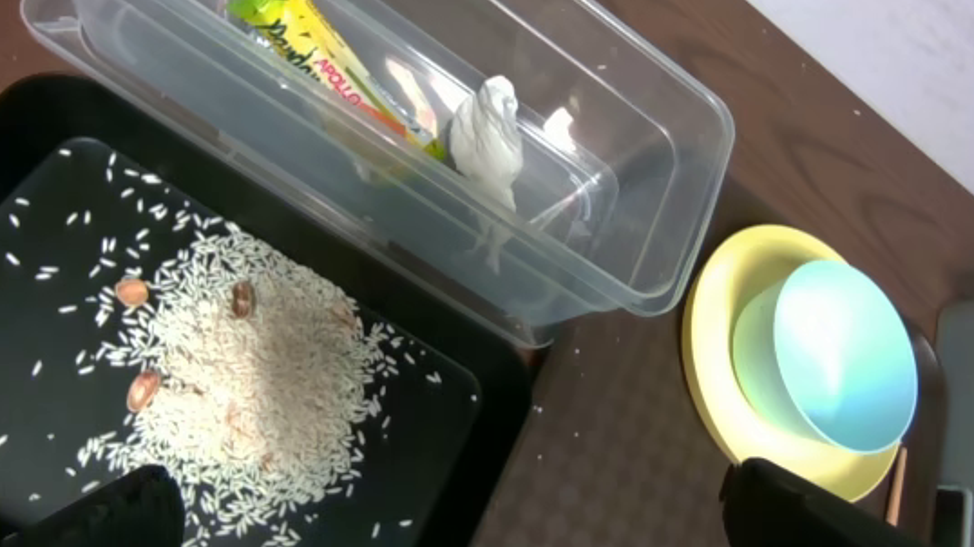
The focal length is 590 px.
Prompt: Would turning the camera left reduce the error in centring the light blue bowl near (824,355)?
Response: no

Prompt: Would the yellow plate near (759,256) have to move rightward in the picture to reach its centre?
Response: no

